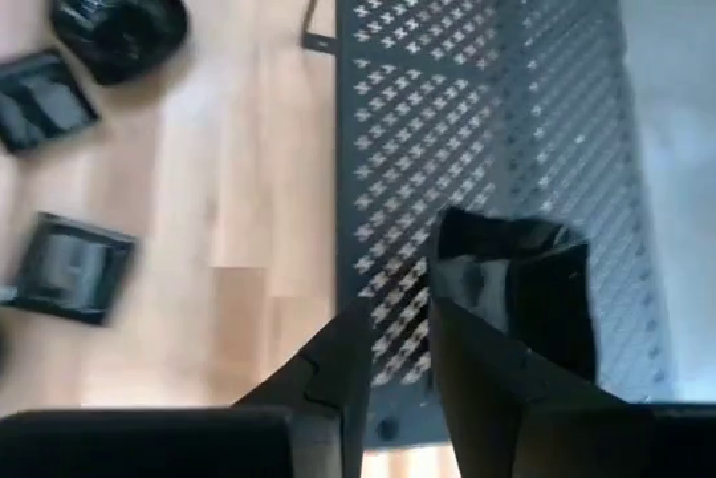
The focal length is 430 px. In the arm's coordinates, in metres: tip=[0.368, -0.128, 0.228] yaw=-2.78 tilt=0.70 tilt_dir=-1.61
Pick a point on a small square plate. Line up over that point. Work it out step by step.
Small square plate: pixel (33, 105)
Where the gripper would land: (281, 344)
Error right in the picture: about -0.181 m
Error up in the picture: about 0.155 m
Picture right, in the arm's axes = (cos(yaw), sin(yaw)) = (cos(-2.78), sin(-2.78)) = (-0.935, -0.354)
Picture up, in the arm's axes = (-sin(yaw), cos(yaw)) = (0.354, -0.935)
Move = error right * picture right + error up * picture up = -0.181 * (-0.935, -0.354) + 0.155 * (0.354, -0.935) = (0.224, -0.081) m
Goal = tip + move = (0.368, -0.128) + (0.224, -0.081) = (0.592, -0.209) m
Distance to move = sqrt(0.224^2 + (-0.081)^2) = 0.238 m
Lined up before the move (within 0.02 m)? 0.238 >= 0.02, so no
